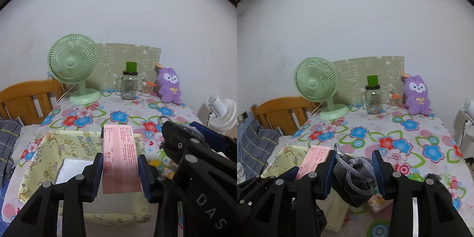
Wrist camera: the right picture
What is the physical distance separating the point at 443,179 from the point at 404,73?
0.538m

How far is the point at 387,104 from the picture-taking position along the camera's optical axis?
65.2 cm

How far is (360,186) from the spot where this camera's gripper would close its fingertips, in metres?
0.044

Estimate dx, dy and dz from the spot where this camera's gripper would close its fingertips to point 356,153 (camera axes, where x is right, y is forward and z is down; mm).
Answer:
(2, 219, 66)

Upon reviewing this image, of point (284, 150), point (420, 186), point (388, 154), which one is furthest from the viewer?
point (388, 154)

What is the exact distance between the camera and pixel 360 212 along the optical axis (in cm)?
18.0

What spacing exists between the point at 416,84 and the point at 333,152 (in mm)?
561

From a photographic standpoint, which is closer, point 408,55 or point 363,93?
point 408,55

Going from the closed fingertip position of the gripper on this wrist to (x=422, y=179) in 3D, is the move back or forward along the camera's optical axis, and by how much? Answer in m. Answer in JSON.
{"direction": "forward", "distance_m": 0.073}

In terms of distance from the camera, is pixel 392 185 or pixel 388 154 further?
pixel 388 154

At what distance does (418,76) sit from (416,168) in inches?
19.48

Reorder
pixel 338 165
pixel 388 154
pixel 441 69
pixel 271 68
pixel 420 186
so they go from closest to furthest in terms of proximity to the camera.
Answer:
1. pixel 420 186
2. pixel 338 165
3. pixel 388 154
4. pixel 441 69
5. pixel 271 68

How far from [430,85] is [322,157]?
0.684 m

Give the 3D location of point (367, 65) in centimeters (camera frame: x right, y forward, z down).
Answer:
(6.7, 58.1, -29.5)

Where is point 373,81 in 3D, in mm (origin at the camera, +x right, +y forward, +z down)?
(84, 494, -169)

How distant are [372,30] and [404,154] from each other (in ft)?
2.009

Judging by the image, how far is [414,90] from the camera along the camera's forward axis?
1.611 feet

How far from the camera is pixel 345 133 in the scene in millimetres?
451

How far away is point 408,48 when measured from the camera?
0.479 metres

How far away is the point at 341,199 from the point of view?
0.147 meters

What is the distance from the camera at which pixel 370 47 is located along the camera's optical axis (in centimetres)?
52.2

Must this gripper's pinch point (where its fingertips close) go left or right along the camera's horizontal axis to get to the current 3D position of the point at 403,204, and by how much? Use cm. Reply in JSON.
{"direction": "right", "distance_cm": 2.7}

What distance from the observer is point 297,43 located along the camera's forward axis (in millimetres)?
553

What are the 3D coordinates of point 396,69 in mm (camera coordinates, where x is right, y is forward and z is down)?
(227, 556, -276)

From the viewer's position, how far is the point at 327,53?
0.576 m

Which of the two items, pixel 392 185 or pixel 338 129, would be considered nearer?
pixel 392 185

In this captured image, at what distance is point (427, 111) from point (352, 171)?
0.540 meters
